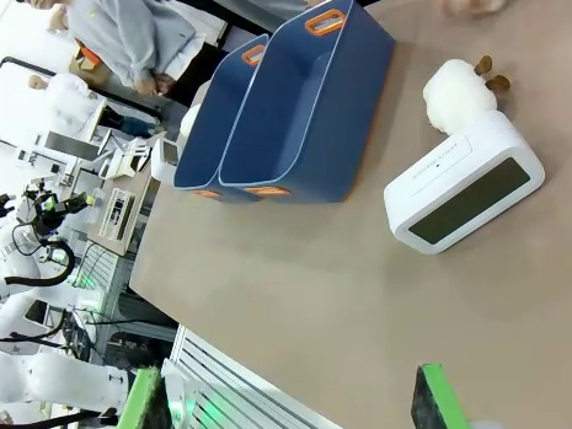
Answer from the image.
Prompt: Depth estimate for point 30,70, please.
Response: Looking through the camera, point 30,70 is about 147.5 in away.

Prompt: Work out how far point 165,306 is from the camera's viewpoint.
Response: Along the camera's viewing axis, point 165,306 is 35.5 in out.

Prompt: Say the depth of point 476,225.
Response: Point 476,225 sits 14.9 in from the camera.

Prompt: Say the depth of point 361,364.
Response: The distance from the camera to point 361,364 is 17.3 in.

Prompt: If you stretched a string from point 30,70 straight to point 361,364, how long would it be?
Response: Straight-line distance, point 30,70 to point 361,364: 177.4 in.

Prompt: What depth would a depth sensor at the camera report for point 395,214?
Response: The range from the camera to point 395,214 is 14.8 in.

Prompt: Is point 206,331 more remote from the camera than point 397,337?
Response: Yep.

